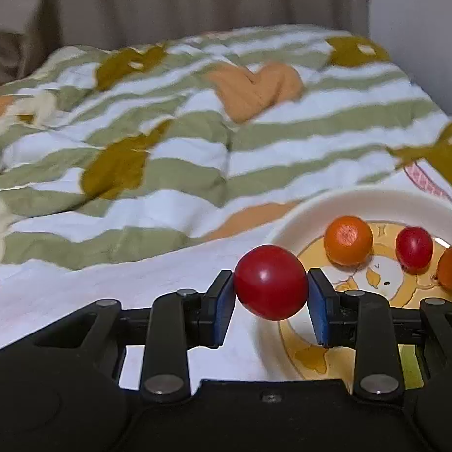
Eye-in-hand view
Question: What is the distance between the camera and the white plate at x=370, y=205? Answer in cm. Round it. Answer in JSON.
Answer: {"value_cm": 30}

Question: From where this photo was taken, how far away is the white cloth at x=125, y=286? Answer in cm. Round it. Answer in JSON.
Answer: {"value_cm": 28}

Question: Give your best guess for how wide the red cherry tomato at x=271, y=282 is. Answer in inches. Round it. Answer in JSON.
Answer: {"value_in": 1}

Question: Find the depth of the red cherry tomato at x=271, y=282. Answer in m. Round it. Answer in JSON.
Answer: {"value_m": 0.14}

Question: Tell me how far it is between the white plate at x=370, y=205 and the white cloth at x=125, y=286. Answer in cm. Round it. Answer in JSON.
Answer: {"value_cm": 21}

